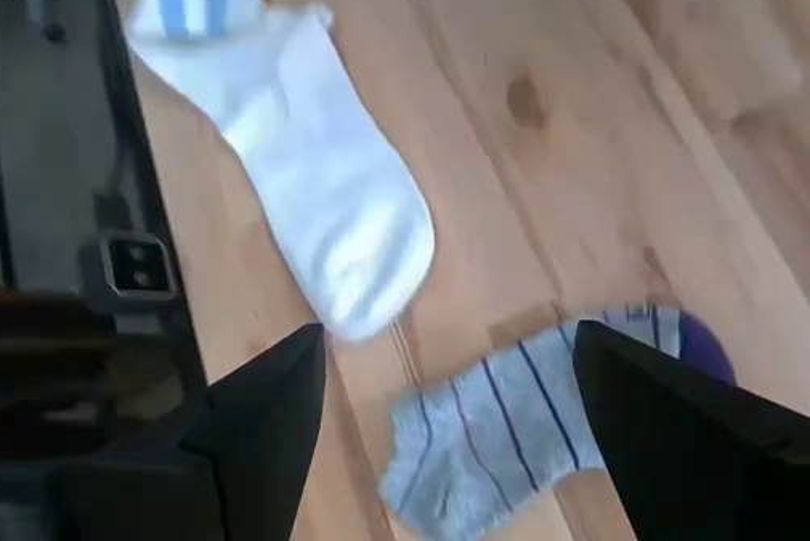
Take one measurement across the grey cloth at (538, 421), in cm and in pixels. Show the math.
Actual span ~ 6.0 cm
Edges: (504, 349), (563, 474)
Apparent span = sqrt((563 - 504)**2 + (474 - 349)**2) = 138 px
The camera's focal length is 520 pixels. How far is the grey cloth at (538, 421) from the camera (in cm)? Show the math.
Distance from the camera = focal length * actual span / apparent span = 520 * 6.0 / 138 = 22.6 cm
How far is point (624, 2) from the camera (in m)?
0.255
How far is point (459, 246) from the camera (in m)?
0.272
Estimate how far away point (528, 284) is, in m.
0.255
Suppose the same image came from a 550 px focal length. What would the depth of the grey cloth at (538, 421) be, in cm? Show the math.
Distance from the camera = focal length * actual span / apparent span = 550 * 6.0 / 138 = 23.9 cm
